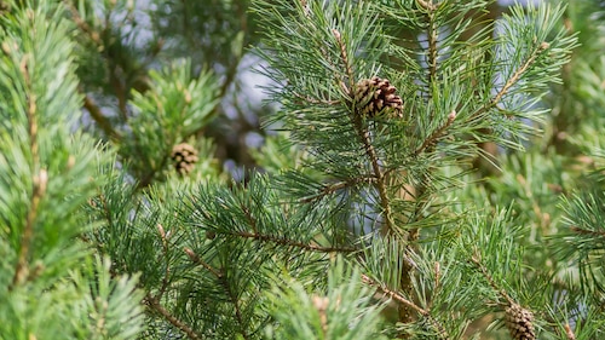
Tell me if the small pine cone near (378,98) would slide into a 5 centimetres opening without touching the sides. yep
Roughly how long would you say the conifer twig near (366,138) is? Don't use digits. nineteen centimetres
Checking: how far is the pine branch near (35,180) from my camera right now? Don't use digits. ninety-eight centimetres
